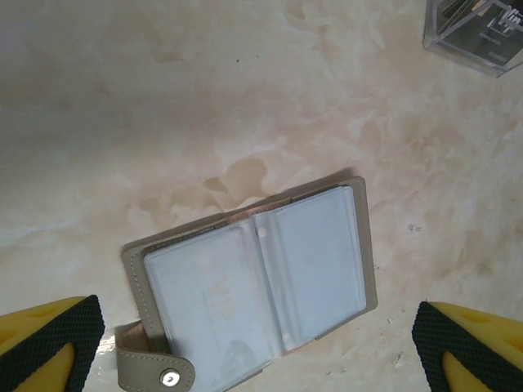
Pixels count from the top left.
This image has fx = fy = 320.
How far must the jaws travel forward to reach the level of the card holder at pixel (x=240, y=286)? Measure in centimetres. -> 7.5 cm or so.
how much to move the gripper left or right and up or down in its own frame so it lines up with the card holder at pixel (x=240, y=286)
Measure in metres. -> The alignment correction needed for the card holder at pixel (x=240, y=286) in the gripper's own frame is 0.010 m to the left and 0.055 m down.
